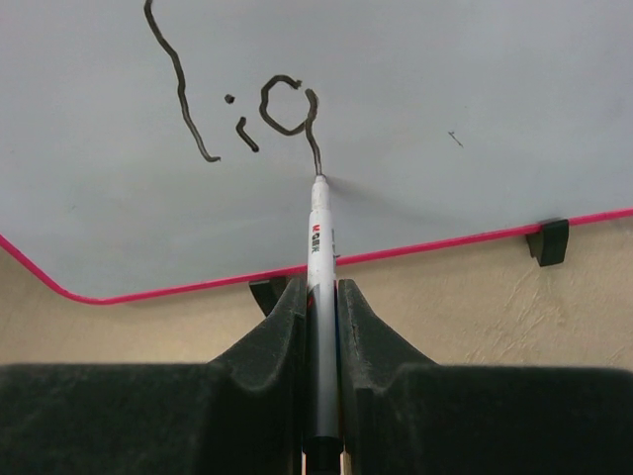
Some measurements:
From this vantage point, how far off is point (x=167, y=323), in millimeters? 288 mm
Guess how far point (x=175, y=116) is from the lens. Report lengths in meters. 0.17 m
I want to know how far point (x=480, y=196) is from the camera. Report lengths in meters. 0.21 m
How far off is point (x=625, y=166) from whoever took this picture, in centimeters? 19 cm
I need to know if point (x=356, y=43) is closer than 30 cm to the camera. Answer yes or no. yes
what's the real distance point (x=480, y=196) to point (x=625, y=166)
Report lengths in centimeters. 7 cm
